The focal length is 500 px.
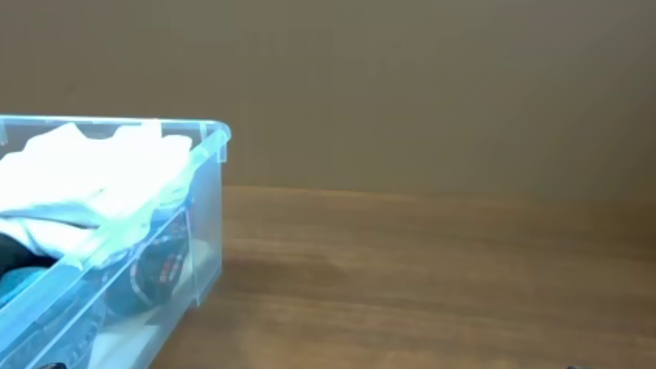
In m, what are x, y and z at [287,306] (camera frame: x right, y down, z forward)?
(-0.034, 0.103, 0.423)

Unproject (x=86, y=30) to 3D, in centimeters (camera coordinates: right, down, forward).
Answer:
(-29.1, -18.5, 61.1)

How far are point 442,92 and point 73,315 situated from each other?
0.448 m

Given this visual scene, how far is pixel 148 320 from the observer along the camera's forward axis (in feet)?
1.203

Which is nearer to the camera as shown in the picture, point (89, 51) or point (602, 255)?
point (602, 255)

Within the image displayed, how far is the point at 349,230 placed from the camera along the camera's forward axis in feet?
1.786

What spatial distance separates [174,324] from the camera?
39.5 cm

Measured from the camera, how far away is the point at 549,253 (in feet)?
1.617

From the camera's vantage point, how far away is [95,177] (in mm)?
343

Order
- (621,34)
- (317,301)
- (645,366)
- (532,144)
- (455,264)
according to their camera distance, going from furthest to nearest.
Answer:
1. (532,144)
2. (621,34)
3. (455,264)
4. (317,301)
5. (645,366)

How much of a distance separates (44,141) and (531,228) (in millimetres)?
480

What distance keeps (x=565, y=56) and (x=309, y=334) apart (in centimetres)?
40.0

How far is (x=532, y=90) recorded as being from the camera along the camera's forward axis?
561 mm

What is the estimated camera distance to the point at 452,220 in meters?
0.559

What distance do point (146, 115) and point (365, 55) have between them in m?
0.290

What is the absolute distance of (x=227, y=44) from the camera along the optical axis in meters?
0.592

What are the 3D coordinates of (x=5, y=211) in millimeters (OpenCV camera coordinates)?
(-199, 17, 308)

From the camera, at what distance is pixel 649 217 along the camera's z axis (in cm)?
56.0

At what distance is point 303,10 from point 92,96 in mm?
299

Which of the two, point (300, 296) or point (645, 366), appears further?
point (300, 296)

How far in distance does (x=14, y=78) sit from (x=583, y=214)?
0.724 metres

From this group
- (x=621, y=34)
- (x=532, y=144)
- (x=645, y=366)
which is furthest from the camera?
(x=532, y=144)

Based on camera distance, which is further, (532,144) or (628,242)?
(532,144)
